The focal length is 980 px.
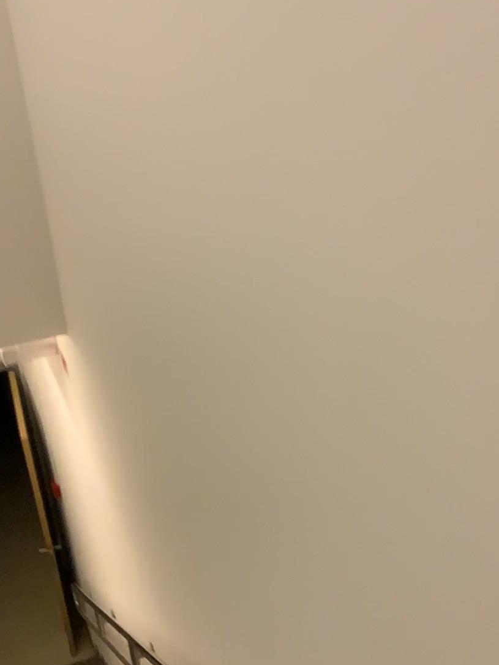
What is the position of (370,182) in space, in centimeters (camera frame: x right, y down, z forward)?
(14, -17, 111)

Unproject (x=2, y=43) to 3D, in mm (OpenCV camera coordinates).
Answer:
(-849, -987, 3481)

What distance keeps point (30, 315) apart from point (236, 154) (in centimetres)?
255

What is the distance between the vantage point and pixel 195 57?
5.30ft

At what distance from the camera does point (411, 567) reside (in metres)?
1.24

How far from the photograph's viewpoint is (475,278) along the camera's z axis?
0.94m

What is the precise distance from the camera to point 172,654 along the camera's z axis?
333cm

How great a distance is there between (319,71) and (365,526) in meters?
0.61

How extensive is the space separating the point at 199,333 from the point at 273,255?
0.56 m

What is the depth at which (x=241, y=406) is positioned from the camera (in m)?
1.84

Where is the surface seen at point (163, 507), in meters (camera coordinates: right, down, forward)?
(-0.25, 0.51, 2.83)

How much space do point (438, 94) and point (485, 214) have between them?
0.12 metres

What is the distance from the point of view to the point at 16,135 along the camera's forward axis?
364 centimetres

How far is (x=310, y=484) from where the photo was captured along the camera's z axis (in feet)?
5.07

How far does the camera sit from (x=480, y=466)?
101cm

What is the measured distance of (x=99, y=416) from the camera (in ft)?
13.1
